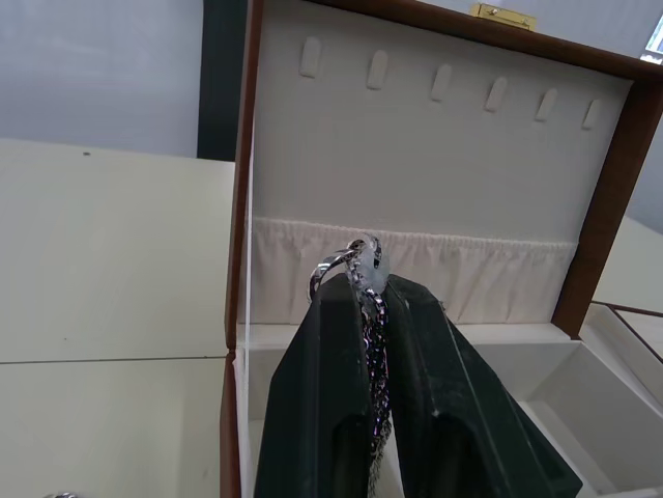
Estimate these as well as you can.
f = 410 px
Q1. Would the point at (356, 211) be more than 20 inches from the camera in this shot?
A1. Nope

Q2. how far away is the point at (481, 163) from the camera in this shot
A2. 9.0 inches

Q3. For this image, determine the depth of the point at (418, 205).
A3. 9.0 inches

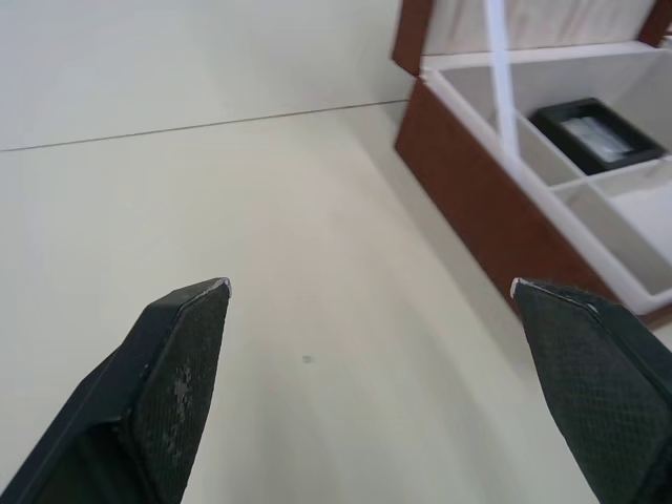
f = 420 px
Q4. Would the point at (448, 90) be more than 4 inches from the camera in this shot?
A4. Yep

Q5. how far away is the point at (101, 368) from the camera in this shot
A5. 2.4 inches

Q6. For this image, determine the depth of the point at (540, 293).
A6. 3.5 inches

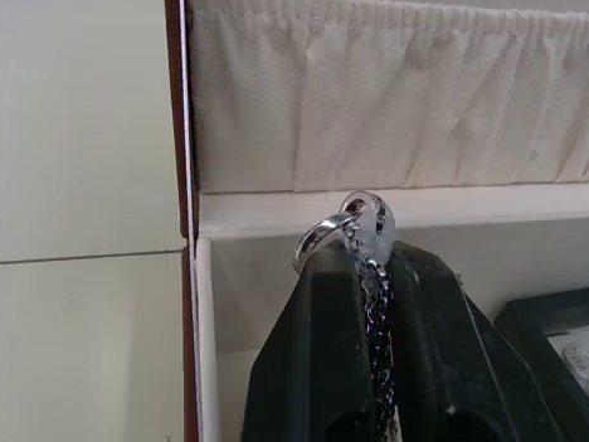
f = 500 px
Q7. Would the point at (57, 325) be more than 10 inches from the camera in this shot?
A7. Nope

Q8. how far away is the point at (146, 358) from the camera in this shot
A8. 6.7 inches

Q9. For this image, determine the depth of the point at (545, 93).
A9. 6.0 inches

